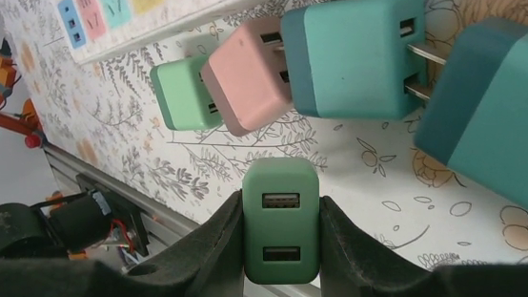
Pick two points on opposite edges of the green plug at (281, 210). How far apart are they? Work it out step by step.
Actual size ≈ 4.2 cm
Edge pixels: (281, 158), (281, 284)
Apparent size = 284 − 158 = 126 px
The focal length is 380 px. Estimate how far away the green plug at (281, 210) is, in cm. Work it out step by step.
Distance = focal length × actual size / apparent size = 380 × 4.2 / 126 = 12.7 cm
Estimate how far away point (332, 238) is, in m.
0.098
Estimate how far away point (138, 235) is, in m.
0.435
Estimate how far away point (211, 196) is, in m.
0.288
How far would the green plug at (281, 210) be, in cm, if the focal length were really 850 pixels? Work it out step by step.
Distance = focal length × actual size / apparent size = 850 × 4.2 / 126 = 28.3 cm
